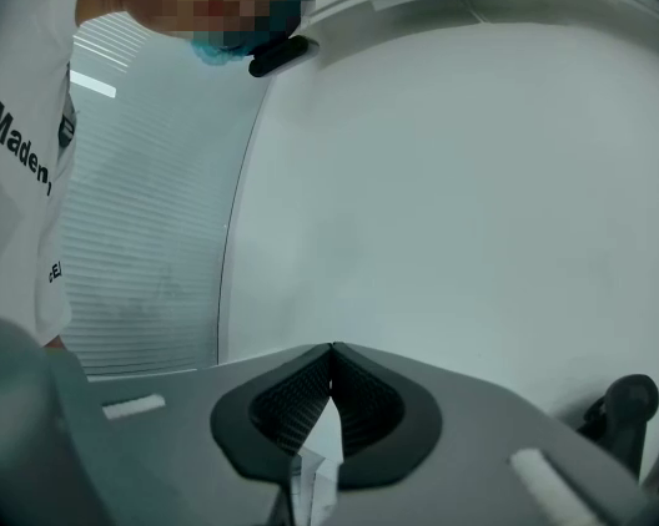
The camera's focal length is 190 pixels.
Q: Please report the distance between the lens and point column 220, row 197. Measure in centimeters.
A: 60.8 cm
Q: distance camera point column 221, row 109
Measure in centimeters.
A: 58.4 cm
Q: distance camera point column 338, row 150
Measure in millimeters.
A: 741 mm
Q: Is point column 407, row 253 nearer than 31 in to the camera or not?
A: Yes
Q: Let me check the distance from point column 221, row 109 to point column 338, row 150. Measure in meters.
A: 0.534 m
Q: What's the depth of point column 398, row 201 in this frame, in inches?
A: 23.4 in
